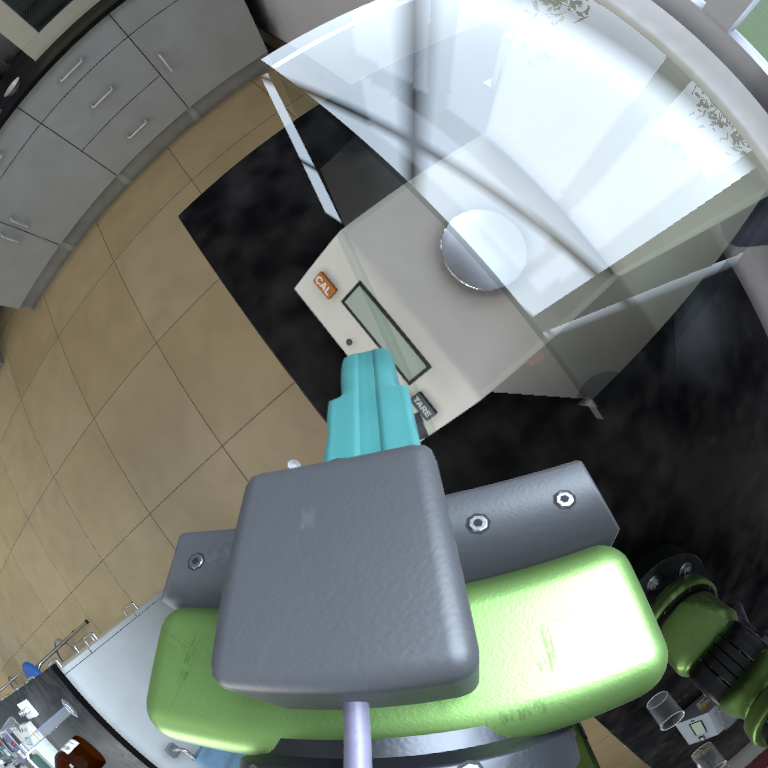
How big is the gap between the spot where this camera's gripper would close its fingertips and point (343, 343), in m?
0.262

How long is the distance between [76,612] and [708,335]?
2925 mm

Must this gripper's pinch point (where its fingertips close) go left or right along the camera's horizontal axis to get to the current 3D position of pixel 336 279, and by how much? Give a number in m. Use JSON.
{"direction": "left", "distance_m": 0.047}

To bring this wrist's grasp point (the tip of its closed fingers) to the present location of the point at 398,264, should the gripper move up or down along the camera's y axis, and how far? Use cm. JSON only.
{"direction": "up", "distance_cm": 12.0}

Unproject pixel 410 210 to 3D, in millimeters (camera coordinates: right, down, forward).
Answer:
(28, -185, 367)

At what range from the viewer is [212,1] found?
0.776m

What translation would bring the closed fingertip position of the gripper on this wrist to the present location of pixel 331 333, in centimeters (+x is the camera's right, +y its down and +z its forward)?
(-5.5, -5.5, 25.9)

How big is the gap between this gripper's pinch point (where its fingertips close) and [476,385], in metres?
0.225

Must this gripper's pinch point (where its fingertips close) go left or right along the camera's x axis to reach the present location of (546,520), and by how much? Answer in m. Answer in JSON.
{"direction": "right", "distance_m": 0.035}

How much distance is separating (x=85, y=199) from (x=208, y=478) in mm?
1432

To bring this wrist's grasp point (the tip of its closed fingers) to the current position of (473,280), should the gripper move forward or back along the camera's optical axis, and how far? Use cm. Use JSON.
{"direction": "forward", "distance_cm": 19.1}

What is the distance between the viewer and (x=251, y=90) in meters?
1.317

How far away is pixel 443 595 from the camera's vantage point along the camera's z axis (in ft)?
0.116

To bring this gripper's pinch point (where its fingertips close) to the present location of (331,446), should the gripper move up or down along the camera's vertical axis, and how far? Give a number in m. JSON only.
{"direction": "down", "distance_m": 0.020}

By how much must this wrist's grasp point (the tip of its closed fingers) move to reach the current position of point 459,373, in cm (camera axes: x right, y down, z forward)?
(7.9, -0.8, 20.5)

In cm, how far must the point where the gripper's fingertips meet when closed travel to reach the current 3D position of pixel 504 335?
24.2

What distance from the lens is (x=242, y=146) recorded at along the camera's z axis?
131.4cm

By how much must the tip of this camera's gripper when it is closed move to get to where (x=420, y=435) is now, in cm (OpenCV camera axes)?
(2.4, 3.0, 3.9)

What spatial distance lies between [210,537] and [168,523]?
1629 millimetres

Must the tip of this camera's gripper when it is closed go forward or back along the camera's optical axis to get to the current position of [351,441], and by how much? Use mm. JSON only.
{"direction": "back", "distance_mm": 52}
